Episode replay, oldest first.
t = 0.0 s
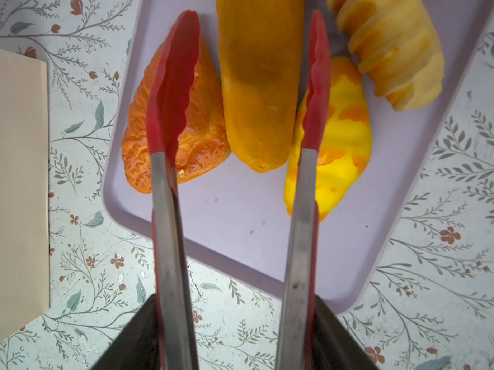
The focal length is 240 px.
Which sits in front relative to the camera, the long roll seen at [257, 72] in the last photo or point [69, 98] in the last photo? The long roll seen at [257, 72] in the last photo
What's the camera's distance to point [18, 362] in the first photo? 322 mm
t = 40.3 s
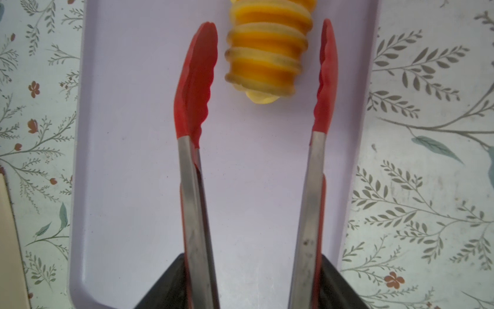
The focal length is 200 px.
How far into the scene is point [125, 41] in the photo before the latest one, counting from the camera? 226 mm
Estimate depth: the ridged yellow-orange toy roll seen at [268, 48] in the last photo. 127 mm
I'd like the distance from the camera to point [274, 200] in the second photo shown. 181 mm
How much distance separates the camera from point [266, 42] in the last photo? 127 mm
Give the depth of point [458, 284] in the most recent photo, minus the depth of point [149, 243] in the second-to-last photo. -102 mm
